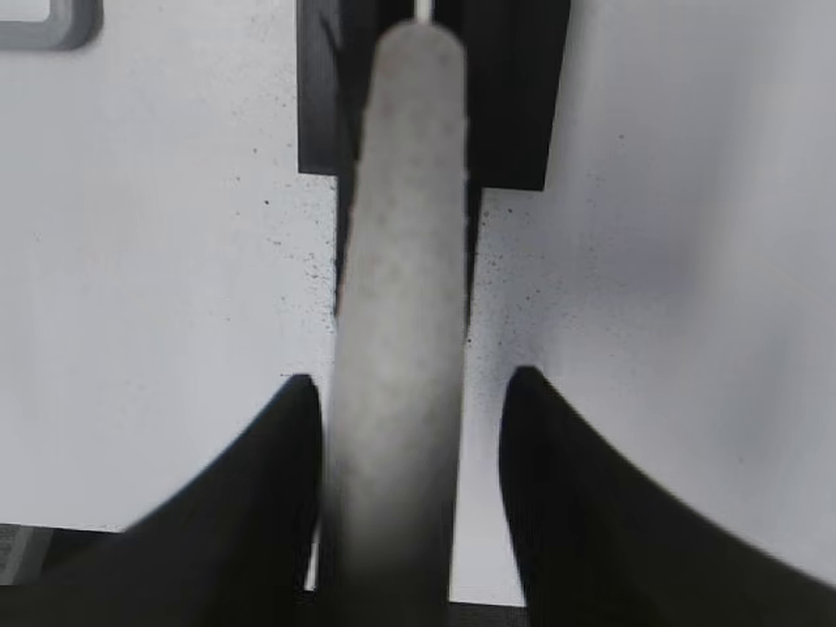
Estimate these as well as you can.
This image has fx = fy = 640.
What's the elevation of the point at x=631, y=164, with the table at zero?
~0.0 cm

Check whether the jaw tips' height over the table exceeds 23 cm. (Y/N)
N

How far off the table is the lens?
~20.7 cm

